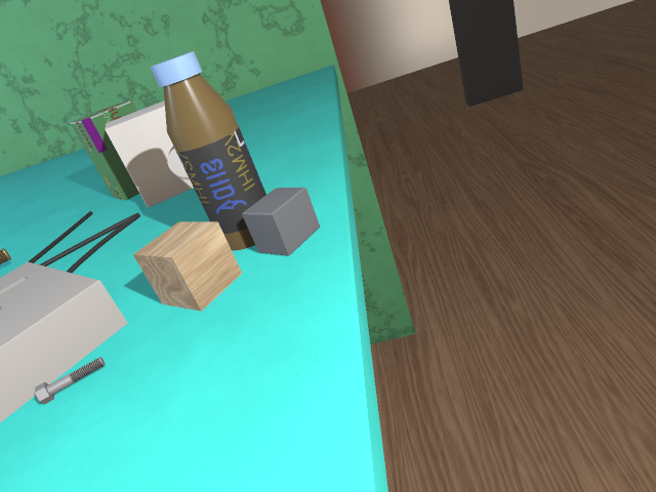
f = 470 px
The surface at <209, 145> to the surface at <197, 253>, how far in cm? 7.6
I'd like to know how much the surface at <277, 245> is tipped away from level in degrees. 90
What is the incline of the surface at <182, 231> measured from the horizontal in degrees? 0
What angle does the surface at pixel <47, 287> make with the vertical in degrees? 90
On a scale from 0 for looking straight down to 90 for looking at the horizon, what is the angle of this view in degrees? 63
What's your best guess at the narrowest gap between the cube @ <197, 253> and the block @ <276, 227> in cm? 2.3
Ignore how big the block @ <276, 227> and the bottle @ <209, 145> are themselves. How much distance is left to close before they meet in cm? 0.9
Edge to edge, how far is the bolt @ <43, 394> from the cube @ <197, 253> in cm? 5.3
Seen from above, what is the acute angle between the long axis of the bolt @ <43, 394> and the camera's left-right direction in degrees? 30
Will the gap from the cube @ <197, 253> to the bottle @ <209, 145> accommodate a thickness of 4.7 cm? no
